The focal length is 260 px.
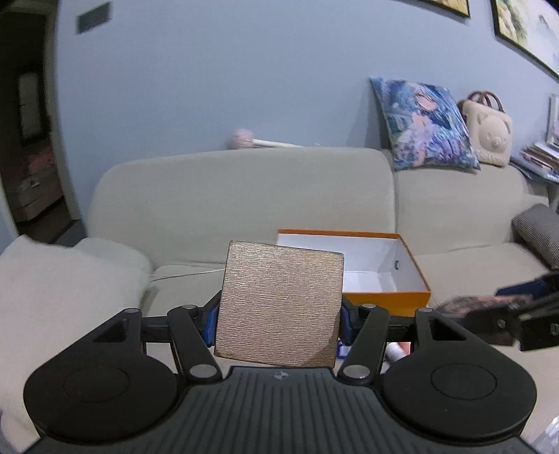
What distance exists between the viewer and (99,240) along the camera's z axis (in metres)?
0.669

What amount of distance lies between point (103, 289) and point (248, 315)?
463 millimetres

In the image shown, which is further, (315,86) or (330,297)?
(315,86)

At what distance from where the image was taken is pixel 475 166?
2.177 ft

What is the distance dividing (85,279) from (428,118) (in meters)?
0.969

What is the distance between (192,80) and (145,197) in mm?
397

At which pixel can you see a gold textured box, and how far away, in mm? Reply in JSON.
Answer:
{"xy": [279, 307], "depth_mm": 119}

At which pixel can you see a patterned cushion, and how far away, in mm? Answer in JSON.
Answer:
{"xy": [428, 126], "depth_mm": 636}

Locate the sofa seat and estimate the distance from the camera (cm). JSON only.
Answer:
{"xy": [471, 275], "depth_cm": 60.5}

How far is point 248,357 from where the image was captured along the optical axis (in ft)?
0.362

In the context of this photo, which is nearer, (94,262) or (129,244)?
(94,262)

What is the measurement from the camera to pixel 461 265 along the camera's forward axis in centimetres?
65.3

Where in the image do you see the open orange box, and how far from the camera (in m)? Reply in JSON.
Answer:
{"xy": [388, 298], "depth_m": 0.395}

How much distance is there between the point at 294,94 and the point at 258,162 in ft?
0.893

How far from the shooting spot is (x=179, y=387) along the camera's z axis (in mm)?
54

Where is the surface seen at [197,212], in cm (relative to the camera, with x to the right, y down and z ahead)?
(-22.4, -6.0, 67.4)

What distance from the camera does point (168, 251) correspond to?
0.692m

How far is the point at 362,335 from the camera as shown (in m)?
0.080

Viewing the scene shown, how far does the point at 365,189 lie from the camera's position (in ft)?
2.253

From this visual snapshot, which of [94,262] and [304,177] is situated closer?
[94,262]

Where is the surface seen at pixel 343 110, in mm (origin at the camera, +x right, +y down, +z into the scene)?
(201, -403, 763)

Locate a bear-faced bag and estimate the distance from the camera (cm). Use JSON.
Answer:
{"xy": [489, 136], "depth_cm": 65.3}
